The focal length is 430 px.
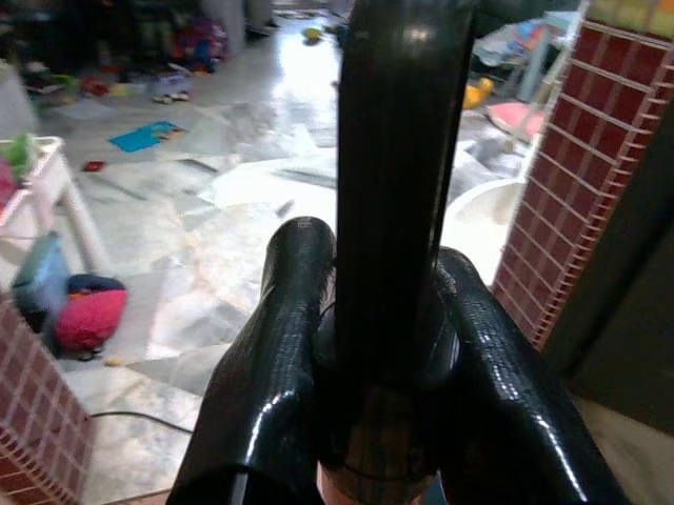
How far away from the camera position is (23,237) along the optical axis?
0.615 metres

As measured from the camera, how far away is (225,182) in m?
1.168

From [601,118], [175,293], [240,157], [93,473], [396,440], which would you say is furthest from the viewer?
[240,157]

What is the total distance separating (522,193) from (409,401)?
2.023 feet

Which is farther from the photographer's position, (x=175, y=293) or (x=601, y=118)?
(x=175, y=293)

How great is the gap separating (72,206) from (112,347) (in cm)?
28.6

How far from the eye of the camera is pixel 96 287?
882mm

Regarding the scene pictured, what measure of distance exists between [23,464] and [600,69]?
764 mm

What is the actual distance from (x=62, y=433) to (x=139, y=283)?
39.3 cm

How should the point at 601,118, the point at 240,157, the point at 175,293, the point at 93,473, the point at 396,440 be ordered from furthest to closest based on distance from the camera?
the point at 240,157, the point at 175,293, the point at 93,473, the point at 601,118, the point at 396,440

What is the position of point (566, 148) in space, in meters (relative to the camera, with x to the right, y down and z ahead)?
(0.274, -0.124, 0.514)

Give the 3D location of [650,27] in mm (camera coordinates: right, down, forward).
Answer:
(284, -204, 388)

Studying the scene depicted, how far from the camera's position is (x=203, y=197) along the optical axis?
1.121 metres

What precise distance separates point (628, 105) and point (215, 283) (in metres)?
0.790

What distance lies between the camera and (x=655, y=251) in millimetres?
484

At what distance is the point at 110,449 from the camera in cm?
68.8

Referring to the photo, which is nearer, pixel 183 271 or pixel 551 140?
pixel 551 140

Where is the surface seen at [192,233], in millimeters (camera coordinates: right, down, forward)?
(-355, -43, 1028)

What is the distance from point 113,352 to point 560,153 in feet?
2.751

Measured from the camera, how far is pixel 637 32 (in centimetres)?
40.0

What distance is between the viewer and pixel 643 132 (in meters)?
0.408

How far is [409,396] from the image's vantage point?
0.200ft

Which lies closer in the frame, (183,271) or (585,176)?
(585,176)
